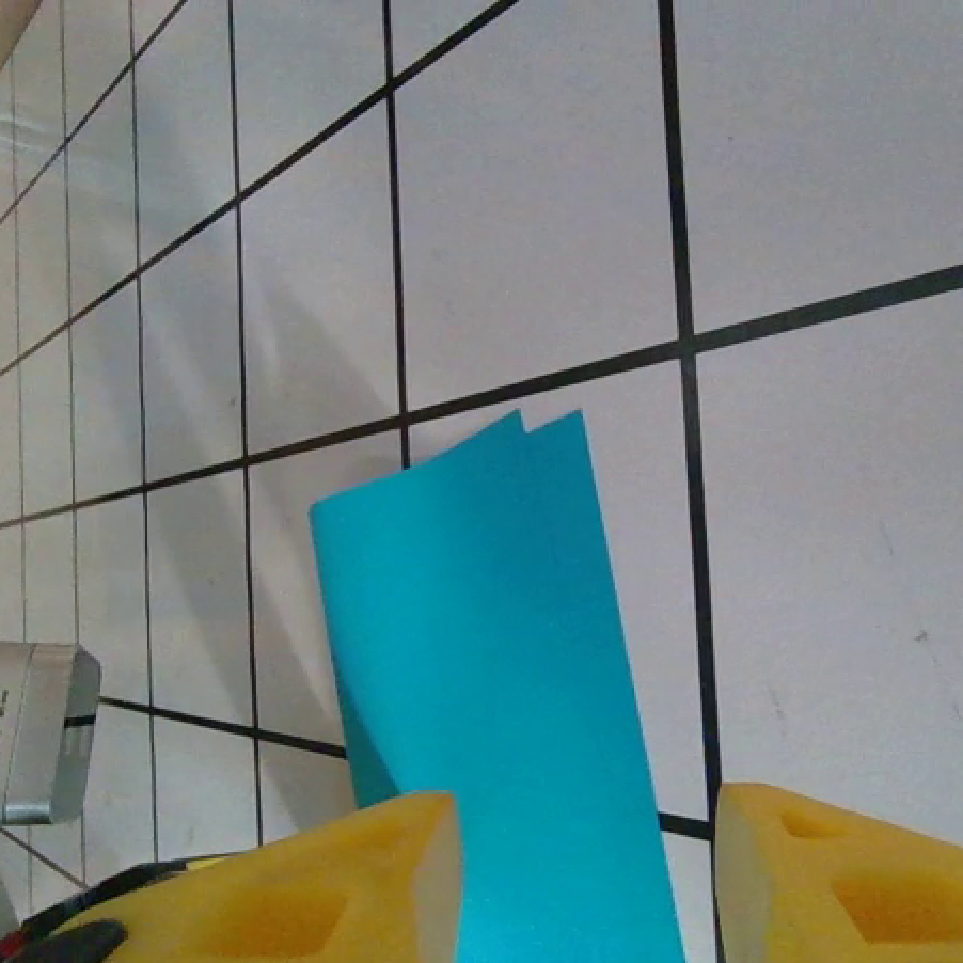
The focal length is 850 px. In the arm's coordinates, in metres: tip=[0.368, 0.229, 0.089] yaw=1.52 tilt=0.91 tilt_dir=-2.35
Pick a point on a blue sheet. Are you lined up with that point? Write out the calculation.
Blue sheet: pixel (483, 673)
Spot straight below the gripper: (883, 738)
Gap right in the image ≈ -0.106 m
Gap up in the image ≈ 0.007 m
Image right, in the arm's axes = (cos(yaw), sin(yaw)) = (cos(1.52), sin(1.52)) = (0.051, 0.999)
Image up, in the arm's axes = (-sin(yaw), cos(yaw)) = (-0.999, 0.051)
Move = gap right * image right + gap up * image up = -0.106 * (0.051, 0.999) + 0.007 * (-0.999, 0.051) = (-0.012, -0.106) m
Goal = tip + move = (0.368, 0.229) + (-0.012, -0.106) = (0.356, 0.123) m
Length of the move = sqrt((-0.012)^2 + (-0.106)^2) = 0.107 m
Lined up (within 0.02 m)? 0.107 >= 0.02, so no
